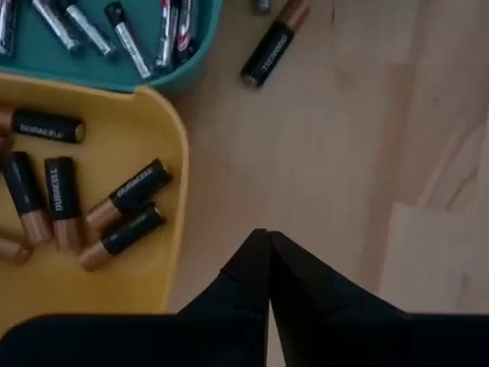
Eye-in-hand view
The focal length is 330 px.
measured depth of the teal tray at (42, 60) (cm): 17.9
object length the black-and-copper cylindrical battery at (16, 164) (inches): 1.9
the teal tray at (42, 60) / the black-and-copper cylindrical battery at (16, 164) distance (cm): 5.8
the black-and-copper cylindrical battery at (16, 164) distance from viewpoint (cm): 17.1
